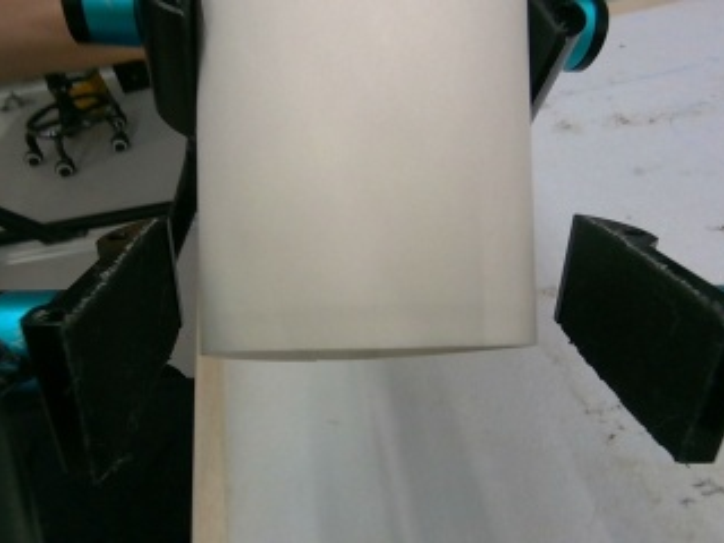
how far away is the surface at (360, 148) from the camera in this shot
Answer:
7.5 cm
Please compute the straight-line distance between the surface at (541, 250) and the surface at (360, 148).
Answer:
21.0 cm
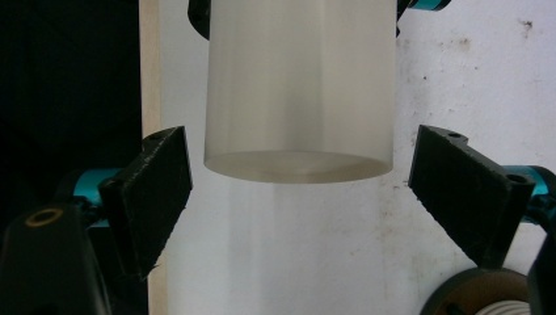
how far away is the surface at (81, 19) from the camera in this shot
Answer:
31.8 cm
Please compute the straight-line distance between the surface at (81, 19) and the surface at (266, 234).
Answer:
32.4 cm
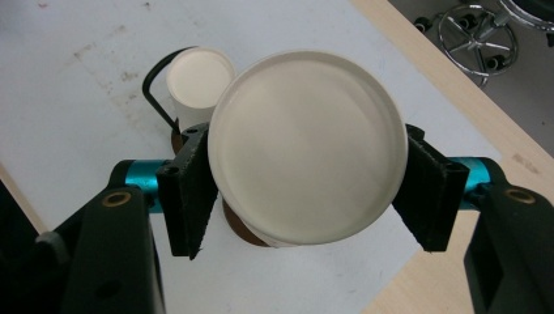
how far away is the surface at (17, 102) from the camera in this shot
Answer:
35.0 cm
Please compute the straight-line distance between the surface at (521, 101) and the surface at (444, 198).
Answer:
152.3 cm
